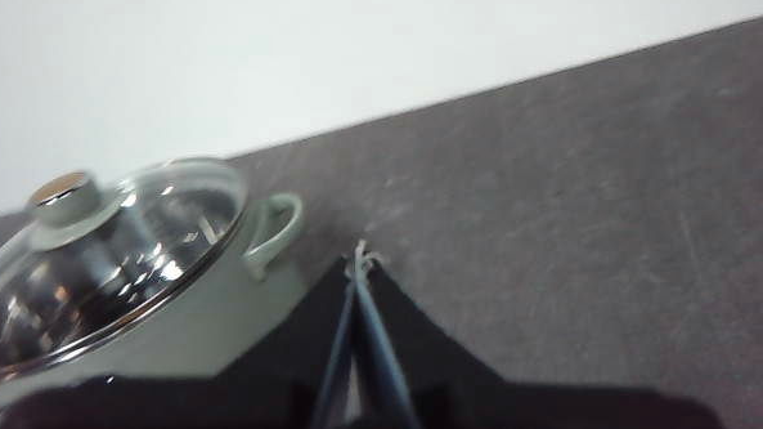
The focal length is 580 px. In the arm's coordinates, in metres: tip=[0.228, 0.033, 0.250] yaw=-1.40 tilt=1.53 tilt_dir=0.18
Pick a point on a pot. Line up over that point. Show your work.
Pot: at (143, 277)
Where the gripper would land: below the picture
Offset right in the picture ≈ -0.244 m
Offset up in the picture ≈ 0.318 m
Picture right, in the arm's axes = (cos(yaw), sin(yaw)) = (cos(-1.40), sin(-1.40)) = (0.170, -0.985)
Picture up, in the arm's axes = (-sin(yaw), cos(yaw)) = (0.985, 0.170)
Move = offset right × picture right + offset up × picture up = -0.244 × (0.170, -0.985) + 0.318 × (0.985, 0.170) = (0.272, 0.294) m
Goal = tip + move = (0.228, 0.033) + (0.272, 0.294) = (0.500, 0.327) m
Length of the move = √(0.272² + 0.294²) = 0.401 m
Already lined up (within 0.02 m)? 0.401 ≥ 0.02, so no
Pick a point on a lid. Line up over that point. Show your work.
Lid: at (101, 255)
Where the gripper would land: below the picture
Offset right in the picture ≈ -0.259 m
Offset up in the picture ≈ 0.304 m
Picture right, in the arm's axes = (cos(yaw), sin(yaw)) = (cos(-1.40), sin(-1.40)) = (0.170, -0.985)
Picture up, in the arm's axes = (-sin(yaw), cos(yaw)) = (0.985, 0.170)
Move = offset right × picture right + offset up × picture up = -0.259 × (0.170, -0.985) + 0.304 × (0.985, 0.170) = (0.255, 0.307) m
Goal = tip + move = (0.228, 0.033) + (0.255, 0.307) = (0.483, 0.340) m
Length of the move = √(0.255² + 0.307²) = 0.399 m
Already lined up (within 0.02 m)? 0.399 ≥ 0.02, so no
